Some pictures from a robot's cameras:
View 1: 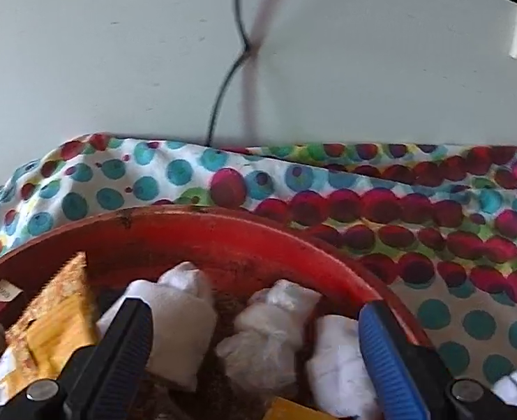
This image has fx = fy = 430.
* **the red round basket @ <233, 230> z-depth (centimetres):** 30.1
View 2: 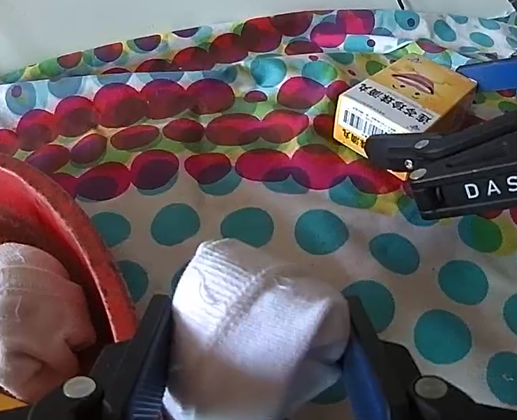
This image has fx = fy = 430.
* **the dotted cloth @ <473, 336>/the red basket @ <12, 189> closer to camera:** dotted cloth
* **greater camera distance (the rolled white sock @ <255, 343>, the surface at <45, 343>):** surface at <45, 343>
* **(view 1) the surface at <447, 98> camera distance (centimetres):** 36.0
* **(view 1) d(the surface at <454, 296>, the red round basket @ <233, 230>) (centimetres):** 16.7
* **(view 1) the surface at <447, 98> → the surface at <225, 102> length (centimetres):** 20.8
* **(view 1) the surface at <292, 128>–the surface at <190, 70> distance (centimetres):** 10.8
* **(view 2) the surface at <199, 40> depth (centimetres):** 30.8
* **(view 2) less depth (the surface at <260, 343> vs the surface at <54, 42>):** surface at <260, 343>
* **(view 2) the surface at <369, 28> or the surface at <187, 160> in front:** surface at <187, 160>
